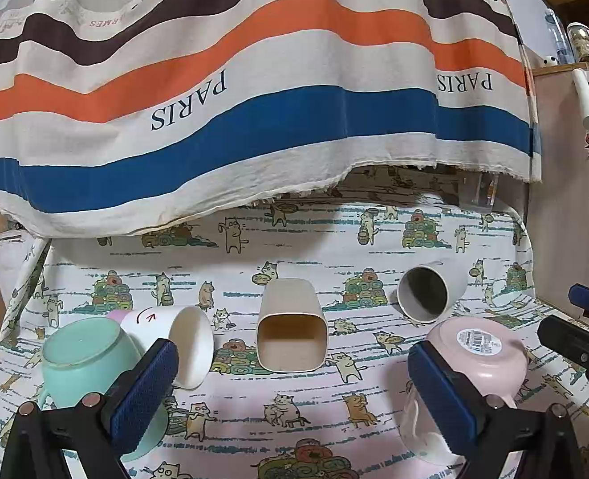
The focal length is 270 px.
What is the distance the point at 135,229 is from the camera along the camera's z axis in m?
0.280

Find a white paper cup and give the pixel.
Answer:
(180, 341)

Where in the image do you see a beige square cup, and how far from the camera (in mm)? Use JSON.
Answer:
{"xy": [292, 331], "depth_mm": 318}

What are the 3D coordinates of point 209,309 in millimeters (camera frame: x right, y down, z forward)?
(-119, 97, 364)

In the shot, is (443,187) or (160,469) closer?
(160,469)

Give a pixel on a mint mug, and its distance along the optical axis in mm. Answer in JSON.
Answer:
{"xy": [83, 360], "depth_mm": 119}

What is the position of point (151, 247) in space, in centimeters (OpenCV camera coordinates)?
(-20.4, 0.8, 35.5)

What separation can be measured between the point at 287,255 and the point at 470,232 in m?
0.344

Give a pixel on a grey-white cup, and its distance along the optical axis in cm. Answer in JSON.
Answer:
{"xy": [431, 289], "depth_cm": 40.2}

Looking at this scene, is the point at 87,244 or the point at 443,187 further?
the point at 443,187

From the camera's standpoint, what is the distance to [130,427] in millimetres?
58

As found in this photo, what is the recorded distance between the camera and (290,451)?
0.157 metres

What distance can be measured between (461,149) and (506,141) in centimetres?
9.3

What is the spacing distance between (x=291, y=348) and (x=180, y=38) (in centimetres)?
43.7

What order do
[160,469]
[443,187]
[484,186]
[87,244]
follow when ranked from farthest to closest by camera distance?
1. [443,187]
2. [484,186]
3. [87,244]
4. [160,469]

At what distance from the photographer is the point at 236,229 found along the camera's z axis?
37.3 cm

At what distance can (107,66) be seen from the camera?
28.2 centimetres

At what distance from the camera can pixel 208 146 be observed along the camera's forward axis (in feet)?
0.890

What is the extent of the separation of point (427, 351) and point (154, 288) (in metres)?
0.372

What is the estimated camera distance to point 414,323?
0.345m

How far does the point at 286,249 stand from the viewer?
389mm
